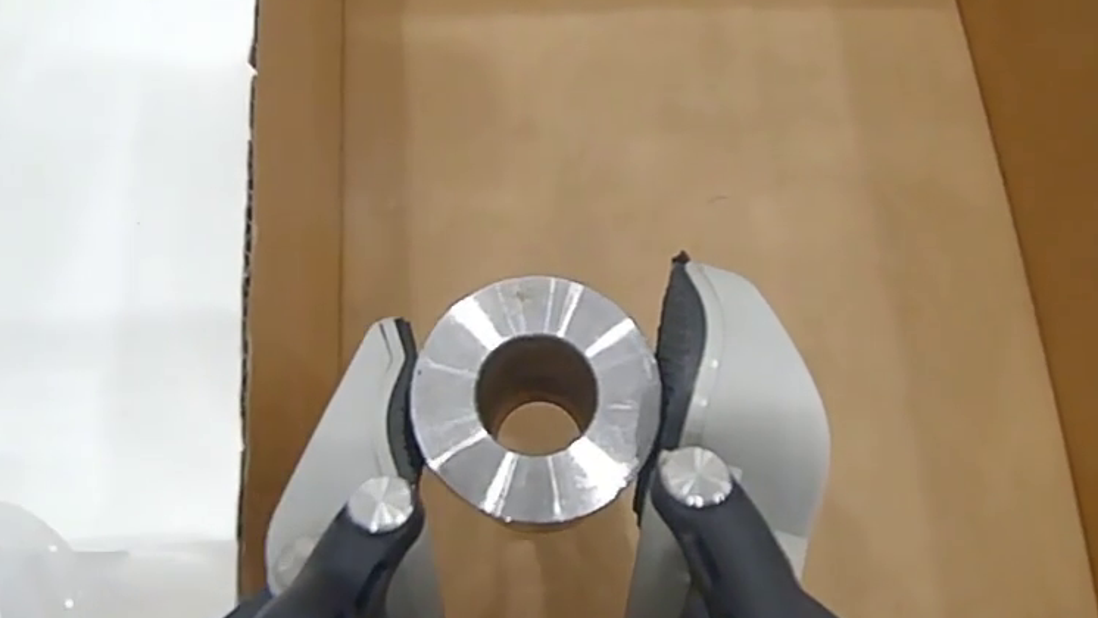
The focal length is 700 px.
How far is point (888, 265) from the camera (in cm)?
19.9
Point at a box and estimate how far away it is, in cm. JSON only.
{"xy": [1048, 68], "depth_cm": 18.7}
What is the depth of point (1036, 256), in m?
0.196
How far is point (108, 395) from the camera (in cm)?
18.5
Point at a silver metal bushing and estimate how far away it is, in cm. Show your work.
Pixel: (518, 343)
Endpoints: (535, 277), (535, 526)
Span in the image = 526 - 277 = 249 px
True span ≈ 3.9 cm
Depth = focal length * true span / span in the image = 700 * 3.9 / 249 = 11.0 cm
